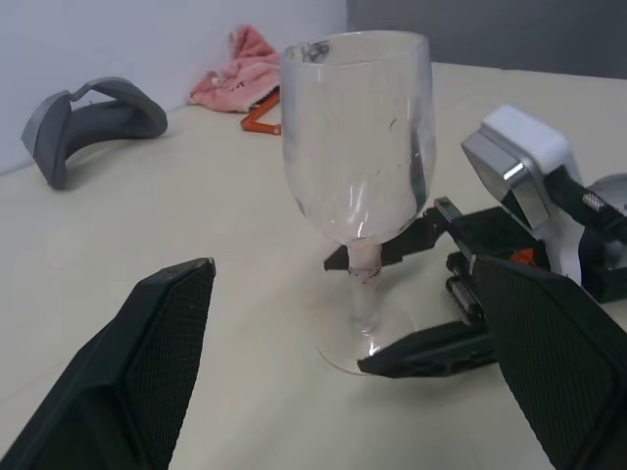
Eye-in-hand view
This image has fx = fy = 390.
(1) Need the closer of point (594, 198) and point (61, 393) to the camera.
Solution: Point (61, 393) is closer to the camera.
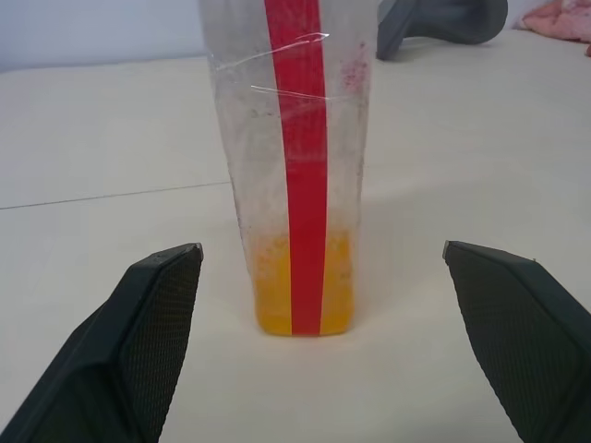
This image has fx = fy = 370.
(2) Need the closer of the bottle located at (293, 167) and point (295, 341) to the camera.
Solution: The bottle located at (293, 167) is closer to the camera.
